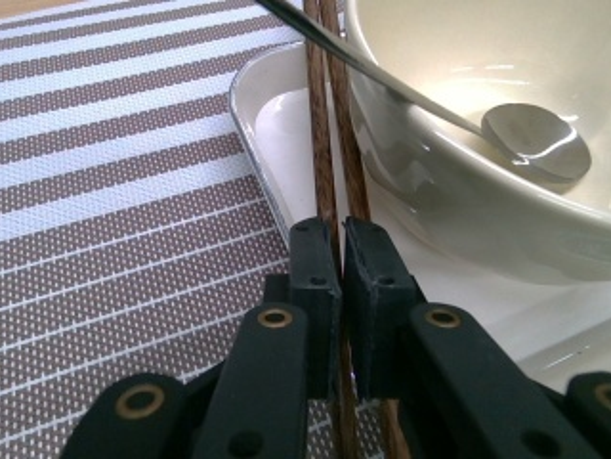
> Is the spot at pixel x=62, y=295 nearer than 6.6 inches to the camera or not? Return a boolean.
true
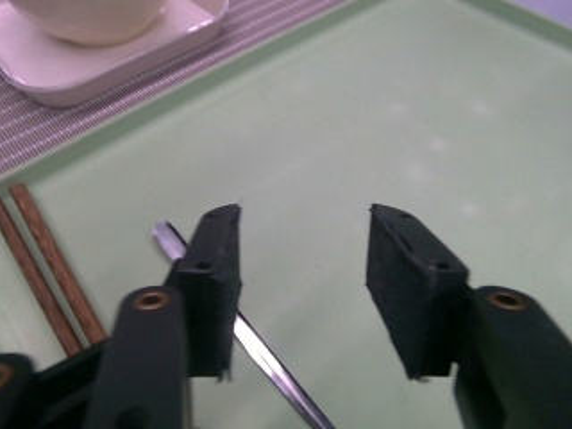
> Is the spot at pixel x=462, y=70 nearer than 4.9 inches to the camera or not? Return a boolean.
false
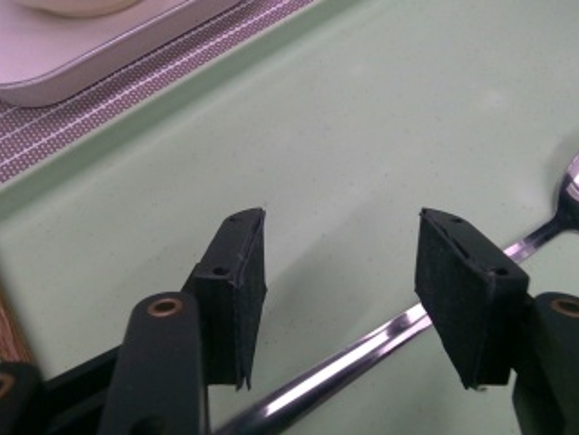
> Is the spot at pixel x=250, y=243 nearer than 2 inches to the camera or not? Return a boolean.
false
